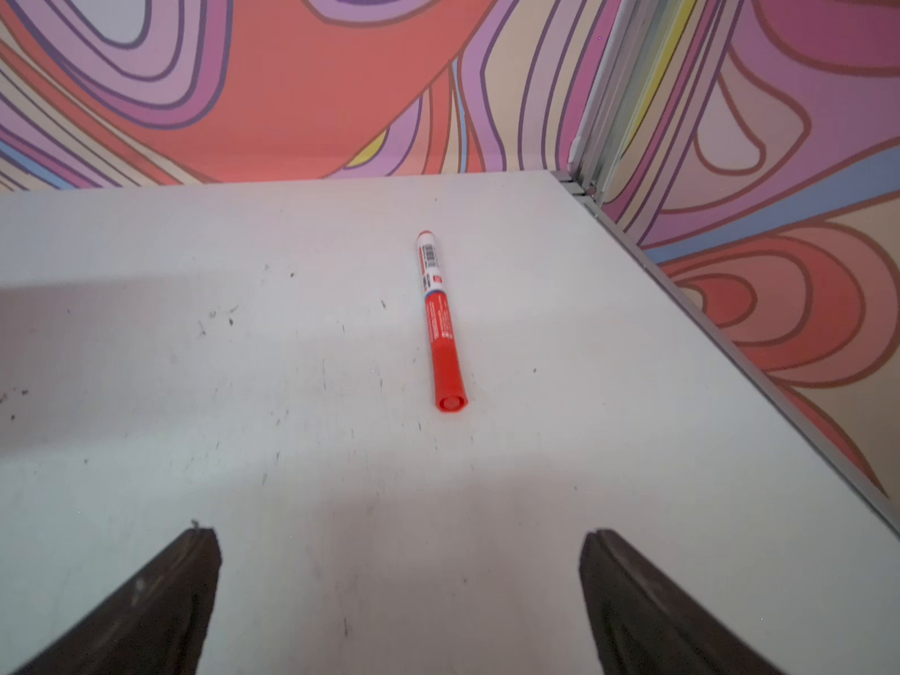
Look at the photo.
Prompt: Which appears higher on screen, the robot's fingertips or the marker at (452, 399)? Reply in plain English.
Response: In the frame, the marker at (452, 399) appears higher than the robot's fingertips.

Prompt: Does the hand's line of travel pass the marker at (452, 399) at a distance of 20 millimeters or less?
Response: no

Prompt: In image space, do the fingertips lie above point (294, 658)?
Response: Yes.

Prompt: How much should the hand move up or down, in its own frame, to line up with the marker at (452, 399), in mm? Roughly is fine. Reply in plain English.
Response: The TCP, moving up or down in the gripper's frame to center on the marker at (452, 399), needs to go 29 millimeters down.

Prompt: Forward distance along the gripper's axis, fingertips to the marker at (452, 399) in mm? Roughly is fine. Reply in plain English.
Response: The remaining forward travel before the fingers are even with the marker at (452, 399) is 103 millimeters.

